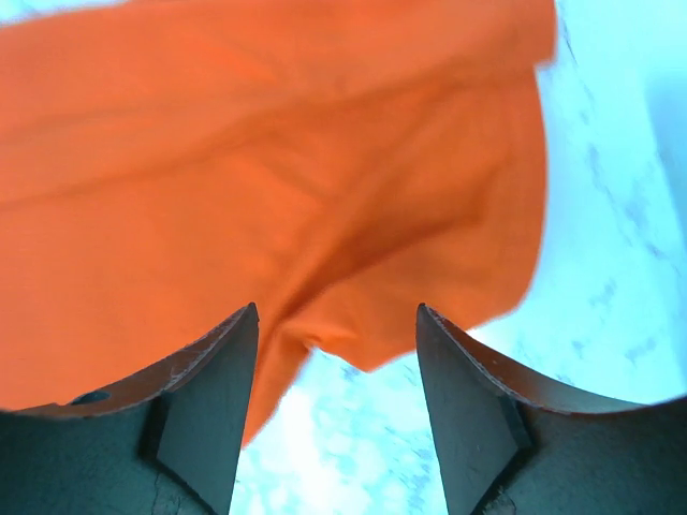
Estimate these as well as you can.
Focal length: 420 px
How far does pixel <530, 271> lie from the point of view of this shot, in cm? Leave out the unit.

21.9

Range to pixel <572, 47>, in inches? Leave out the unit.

8.5

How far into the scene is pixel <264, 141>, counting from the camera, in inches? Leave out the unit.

9.2

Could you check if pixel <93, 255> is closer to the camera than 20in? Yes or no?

Yes

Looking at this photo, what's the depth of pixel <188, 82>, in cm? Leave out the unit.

23.4

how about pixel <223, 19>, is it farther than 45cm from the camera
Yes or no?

No

